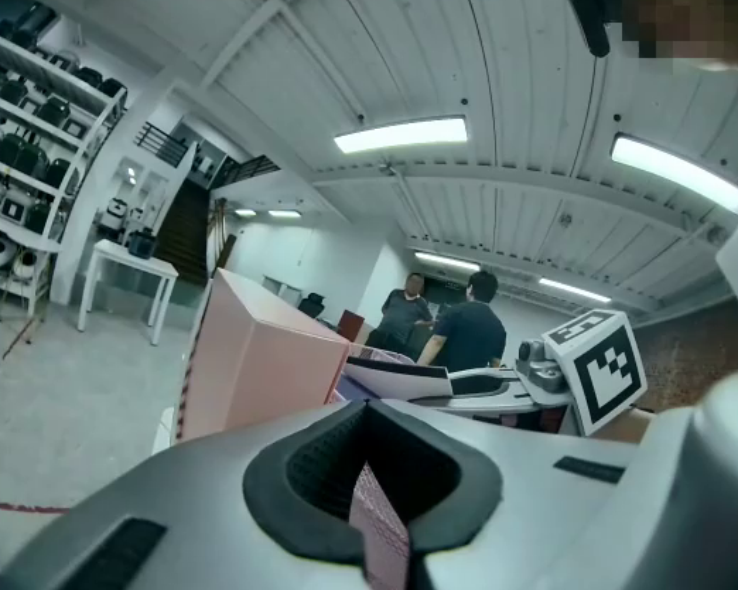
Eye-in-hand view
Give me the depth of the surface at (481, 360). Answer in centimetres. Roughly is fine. About 122 cm
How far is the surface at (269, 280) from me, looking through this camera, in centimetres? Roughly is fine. About 401 cm
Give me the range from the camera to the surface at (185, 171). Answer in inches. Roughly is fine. About 116 in
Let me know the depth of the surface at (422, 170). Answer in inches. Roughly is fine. About 83 in
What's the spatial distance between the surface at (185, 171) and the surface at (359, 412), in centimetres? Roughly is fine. About 509 cm
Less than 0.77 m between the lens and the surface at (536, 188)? No
